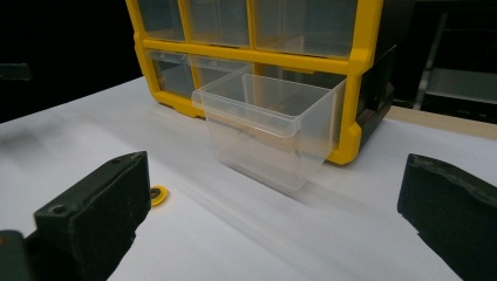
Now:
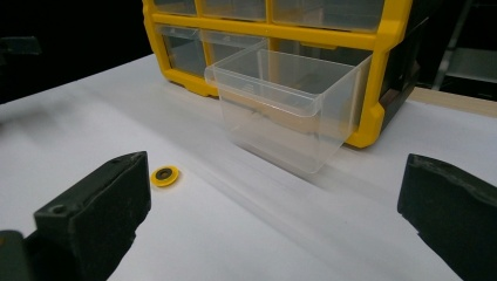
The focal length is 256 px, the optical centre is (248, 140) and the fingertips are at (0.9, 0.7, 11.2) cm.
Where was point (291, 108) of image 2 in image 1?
[271, 129]
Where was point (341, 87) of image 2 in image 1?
[319, 108]
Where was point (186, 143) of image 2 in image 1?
[175, 163]
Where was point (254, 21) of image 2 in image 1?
[239, 48]
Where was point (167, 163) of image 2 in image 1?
[155, 183]
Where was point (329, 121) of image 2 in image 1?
[311, 140]
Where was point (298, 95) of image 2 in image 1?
[278, 117]
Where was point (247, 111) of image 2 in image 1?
[234, 131]
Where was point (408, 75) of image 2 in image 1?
[383, 96]
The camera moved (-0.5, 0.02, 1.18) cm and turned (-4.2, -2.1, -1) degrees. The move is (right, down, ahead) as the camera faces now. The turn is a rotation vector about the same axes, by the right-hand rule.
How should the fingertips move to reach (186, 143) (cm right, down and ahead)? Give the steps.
In image 1: (175, 163)
Lens distortion: small
Without the rotation = (175, 163) rotated by (4.2, 2.1, 1) degrees = (185, 143)
Parallax in x = 185 - 186 = -1 px, too small to triangulate
Depth by eye ≈ 32.0 cm
Right of the camera = (x - centre x) × depth / focal length = (186 - 248) × 32.0 / 256 = -7.8 cm
Down from the camera = (y - centre y) × depth / focal length = (143 - 140) × 32.0 / 256 = 0.4 cm
Offset = (right, down, depth) - fingertips = (-7.8, 0.4, 32.0) - (0.9, 0.7, 11.2) = (-8.7, -0.3, 20.8) cm
Is that point where the fingertips would close? no
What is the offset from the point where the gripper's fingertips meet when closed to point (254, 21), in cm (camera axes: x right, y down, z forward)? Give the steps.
In image 1: (239, 48)
Lens distortion: small
Without the rotation = (239, 48) rotated by (4.2, 2.1, 1) degrees = (250, 26)
Parallax in y = 26 - 21 = 5 px, too small to triangulate
Depth by eye ≈ 29.7 cm
Right of the camera = (x - centre x) × depth / focal length = (254 - 248) × 29.7 / 256 = 0.7 cm
Down from the camera = (y - centre y) × depth / focal length = (21 - 140) × 29.7 / 256 = -13.8 cm
Offset = (right, down, depth) - fingertips = (0.7, -13.8, 29.7) - (0.9, 0.7, 11.2) = (-0.2, -14.5, 18.5) cm
Is that point where the fingertips would close? no
